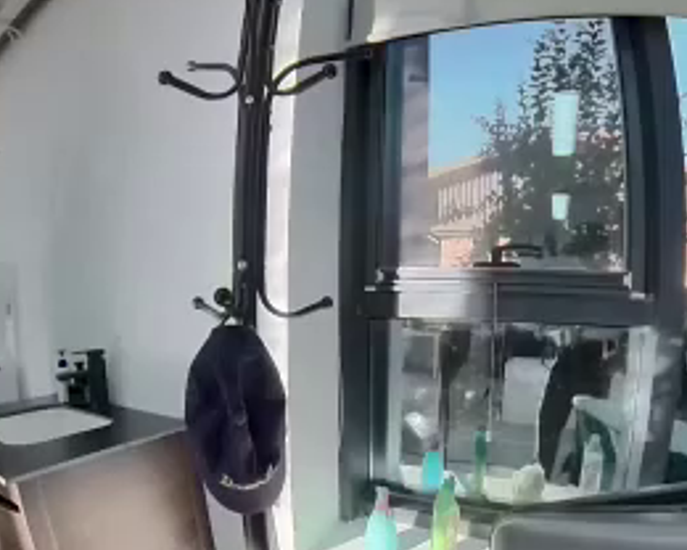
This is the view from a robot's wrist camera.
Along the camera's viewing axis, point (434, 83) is 1040 millimeters out.
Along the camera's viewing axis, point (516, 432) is 886 millimeters out.
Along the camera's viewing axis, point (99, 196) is 1211 millimeters out.
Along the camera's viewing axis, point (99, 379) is 1085 millimeters out.
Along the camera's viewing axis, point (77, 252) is 1248 millimeters out.
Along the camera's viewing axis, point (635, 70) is 794 millimeters out.
